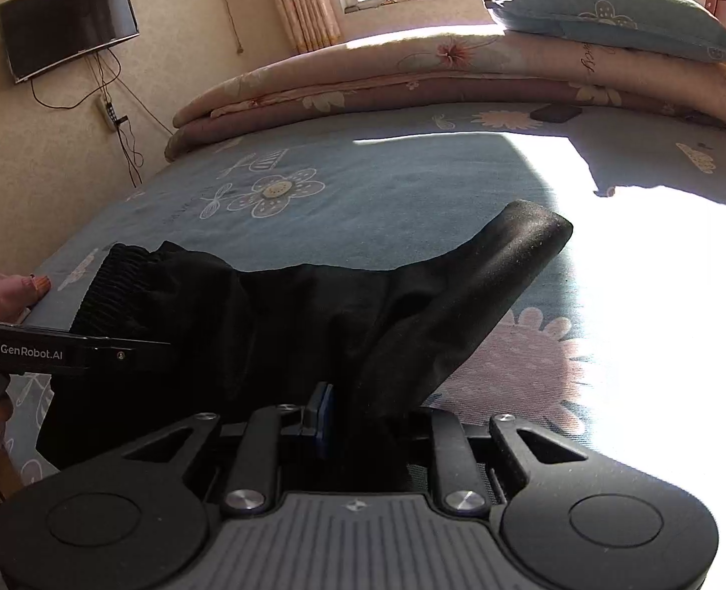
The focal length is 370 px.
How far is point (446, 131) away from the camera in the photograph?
0.654m

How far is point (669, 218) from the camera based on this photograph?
1.091 ft

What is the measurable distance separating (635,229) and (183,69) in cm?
230.5

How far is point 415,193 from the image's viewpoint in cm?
47.7

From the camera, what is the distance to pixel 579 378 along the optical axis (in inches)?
8.89

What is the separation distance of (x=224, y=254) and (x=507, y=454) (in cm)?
46.5

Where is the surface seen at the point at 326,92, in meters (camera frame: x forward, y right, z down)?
(0.951, -0.104, -0.581)

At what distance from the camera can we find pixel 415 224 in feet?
1.378

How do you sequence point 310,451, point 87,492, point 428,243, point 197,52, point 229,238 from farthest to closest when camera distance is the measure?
point 197,52
point 229,238
point 428,243
point 310,451
point 87,492

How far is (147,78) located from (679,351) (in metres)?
2.249

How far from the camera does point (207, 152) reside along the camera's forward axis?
1045mm

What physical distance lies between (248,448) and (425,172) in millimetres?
511

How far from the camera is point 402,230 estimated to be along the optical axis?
1.363 ft

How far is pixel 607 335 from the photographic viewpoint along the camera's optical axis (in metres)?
0.245

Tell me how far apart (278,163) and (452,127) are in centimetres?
36.1

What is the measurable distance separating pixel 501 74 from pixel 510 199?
1.833 ft

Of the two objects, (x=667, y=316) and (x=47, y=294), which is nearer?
(x=667, y=316)

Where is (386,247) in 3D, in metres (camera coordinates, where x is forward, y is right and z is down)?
(0.395, 0.025, -0.050)

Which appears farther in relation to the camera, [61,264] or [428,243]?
[61,264]

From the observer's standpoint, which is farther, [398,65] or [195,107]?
[195,107]

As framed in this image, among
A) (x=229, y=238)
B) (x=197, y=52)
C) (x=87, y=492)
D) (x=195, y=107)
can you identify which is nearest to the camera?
(x=87, y=492)

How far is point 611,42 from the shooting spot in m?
0.571

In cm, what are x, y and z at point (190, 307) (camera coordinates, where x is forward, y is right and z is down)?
(19.6, -9.8, 0.7)
